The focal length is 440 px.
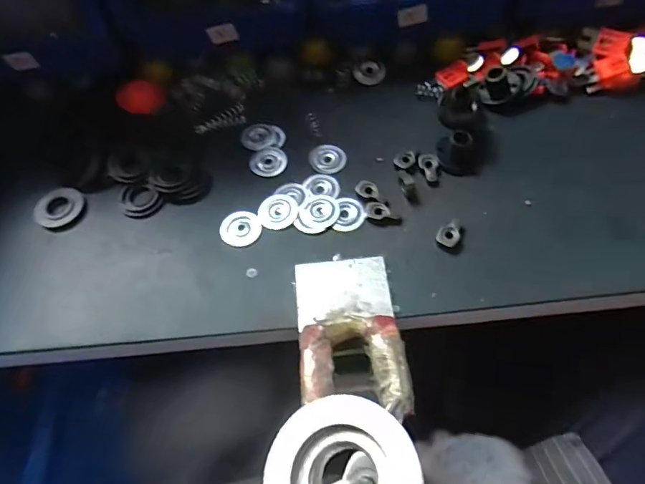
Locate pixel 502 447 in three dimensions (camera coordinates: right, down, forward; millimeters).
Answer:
(148, 169, 362)

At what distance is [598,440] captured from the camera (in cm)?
39.5

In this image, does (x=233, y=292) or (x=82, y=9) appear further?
(x=82, y=9)

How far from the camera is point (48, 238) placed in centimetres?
40.1

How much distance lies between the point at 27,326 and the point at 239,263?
0.18m

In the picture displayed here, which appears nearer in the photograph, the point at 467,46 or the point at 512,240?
the point at 512,240

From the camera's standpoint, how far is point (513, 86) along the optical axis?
43.4cm

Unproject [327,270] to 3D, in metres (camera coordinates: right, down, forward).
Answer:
(0.004, 0.024, 0.366)

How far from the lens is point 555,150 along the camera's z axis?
413 millimetres

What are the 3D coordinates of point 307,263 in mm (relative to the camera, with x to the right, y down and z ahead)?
(-12, 18, 369)

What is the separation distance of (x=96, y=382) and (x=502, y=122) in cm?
60.5

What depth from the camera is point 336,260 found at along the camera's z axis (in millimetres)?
373

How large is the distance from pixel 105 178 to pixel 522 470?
44.1cm

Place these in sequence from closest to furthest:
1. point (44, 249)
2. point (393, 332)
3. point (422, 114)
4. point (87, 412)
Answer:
point (393, 332) → point (44, 249) → point (422, 114) → point (87, 412)

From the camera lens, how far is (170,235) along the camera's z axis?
0.39m

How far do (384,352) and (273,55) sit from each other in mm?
348

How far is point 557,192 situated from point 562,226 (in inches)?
1.29

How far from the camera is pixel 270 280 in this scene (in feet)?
1.20

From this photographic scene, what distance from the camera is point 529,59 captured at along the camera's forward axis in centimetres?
45.4

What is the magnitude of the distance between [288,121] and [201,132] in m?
0.09

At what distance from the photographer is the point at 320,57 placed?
0.48 m

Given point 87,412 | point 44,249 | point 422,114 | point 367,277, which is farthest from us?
point 87,412

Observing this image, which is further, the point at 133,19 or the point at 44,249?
the point at 133,19
